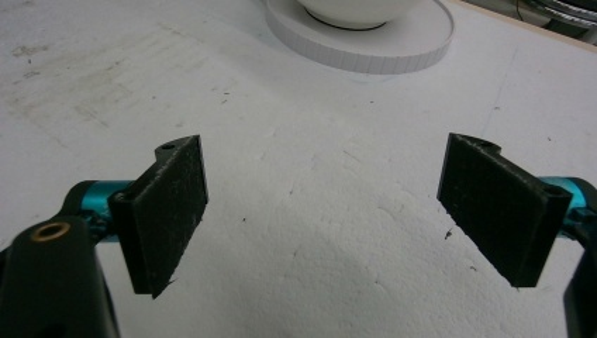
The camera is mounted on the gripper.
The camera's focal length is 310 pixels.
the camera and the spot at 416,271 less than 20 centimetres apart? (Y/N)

Y

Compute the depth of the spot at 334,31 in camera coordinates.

About 24 centimetres

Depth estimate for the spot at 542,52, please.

About 27 centimetres

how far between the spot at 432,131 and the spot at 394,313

About 12 centimetres

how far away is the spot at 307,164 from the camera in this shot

About 17 centimetres

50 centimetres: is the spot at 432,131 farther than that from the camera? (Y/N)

N

